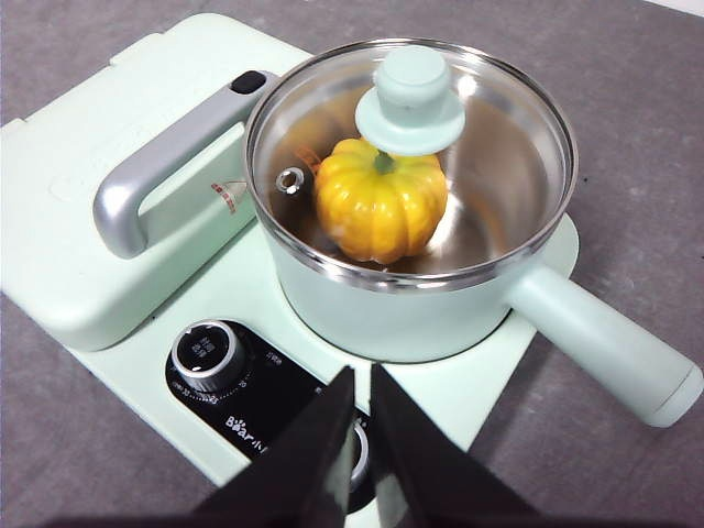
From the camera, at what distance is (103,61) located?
1.695 ft

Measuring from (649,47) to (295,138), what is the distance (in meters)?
0.437

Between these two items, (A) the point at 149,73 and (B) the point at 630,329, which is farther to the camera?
(A) the point at 149,73

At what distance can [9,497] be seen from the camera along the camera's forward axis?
0.288 meters

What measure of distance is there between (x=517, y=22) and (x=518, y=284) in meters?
0.428

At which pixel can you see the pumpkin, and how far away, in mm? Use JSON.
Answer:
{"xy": [380, 199], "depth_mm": 273}

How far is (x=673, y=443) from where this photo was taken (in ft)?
0.982

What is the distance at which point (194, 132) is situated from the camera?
274 millimetres

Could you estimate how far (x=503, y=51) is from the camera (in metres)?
0.514

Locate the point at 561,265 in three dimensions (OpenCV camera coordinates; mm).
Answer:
(124, 2, 308)

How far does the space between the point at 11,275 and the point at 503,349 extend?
27.2cm

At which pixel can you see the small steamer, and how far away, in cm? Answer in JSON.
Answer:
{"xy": [440, 297], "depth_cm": 21.0}

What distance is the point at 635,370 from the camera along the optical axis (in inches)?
7.96

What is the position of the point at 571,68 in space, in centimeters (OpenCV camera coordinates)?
(21.0, -19.3, 49.6)

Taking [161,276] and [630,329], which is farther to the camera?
[161,276]

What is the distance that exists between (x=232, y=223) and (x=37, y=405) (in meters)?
0.172

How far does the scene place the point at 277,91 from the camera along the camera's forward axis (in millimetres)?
259

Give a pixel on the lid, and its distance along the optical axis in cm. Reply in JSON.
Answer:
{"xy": [410, 122], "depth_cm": 21.2}

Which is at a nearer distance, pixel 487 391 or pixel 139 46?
pixel 487 391

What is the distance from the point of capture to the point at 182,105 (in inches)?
13.51
